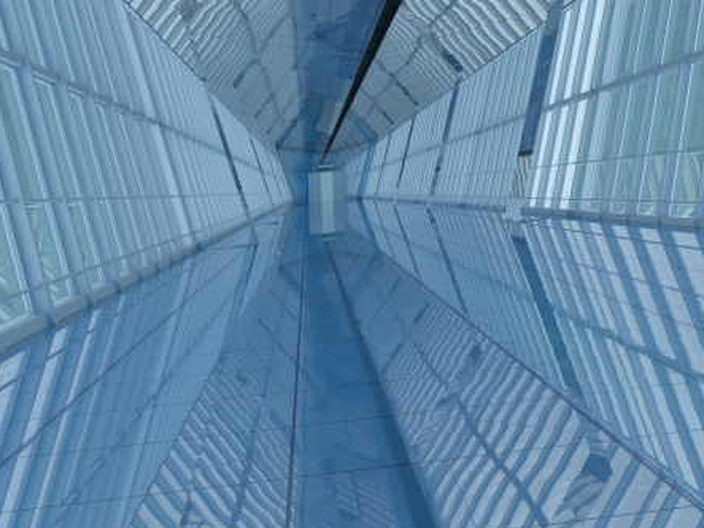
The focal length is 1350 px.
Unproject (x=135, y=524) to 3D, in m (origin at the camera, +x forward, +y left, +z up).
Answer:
(4.32, 0.57, -0.64)

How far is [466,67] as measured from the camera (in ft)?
149

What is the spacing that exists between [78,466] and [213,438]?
51cm

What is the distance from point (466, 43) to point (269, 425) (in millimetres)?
29801

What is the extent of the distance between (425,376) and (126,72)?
1781 cm

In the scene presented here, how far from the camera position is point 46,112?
2395cm

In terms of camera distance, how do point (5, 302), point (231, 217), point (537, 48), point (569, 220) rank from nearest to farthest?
1. point (5, 302)
2. point (569, 220)
3. point (231, 217)
4. point (537, 48)

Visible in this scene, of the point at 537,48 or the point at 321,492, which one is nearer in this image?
the point at 321,492

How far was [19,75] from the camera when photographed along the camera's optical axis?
1371 cm

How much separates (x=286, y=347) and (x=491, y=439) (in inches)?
141

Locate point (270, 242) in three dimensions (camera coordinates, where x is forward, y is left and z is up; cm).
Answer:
(2699, 149, 42)

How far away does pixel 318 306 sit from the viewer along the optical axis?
1118 cm

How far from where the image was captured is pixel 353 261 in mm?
17297

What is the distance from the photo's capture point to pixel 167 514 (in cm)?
440

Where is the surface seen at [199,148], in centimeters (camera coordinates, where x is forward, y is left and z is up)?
(2623, 281, 202)

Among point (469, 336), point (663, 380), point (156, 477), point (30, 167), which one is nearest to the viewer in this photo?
point (156, 477)

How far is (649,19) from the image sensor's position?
37755 mm

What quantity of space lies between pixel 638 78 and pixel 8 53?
12.7 metres

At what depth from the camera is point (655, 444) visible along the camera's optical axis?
4.59 metres

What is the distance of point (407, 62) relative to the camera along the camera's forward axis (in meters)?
35.9

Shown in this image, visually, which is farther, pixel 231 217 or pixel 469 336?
pixel 231 217

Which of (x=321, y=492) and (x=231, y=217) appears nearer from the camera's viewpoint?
(x=321, y=492)

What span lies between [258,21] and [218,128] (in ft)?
6.74
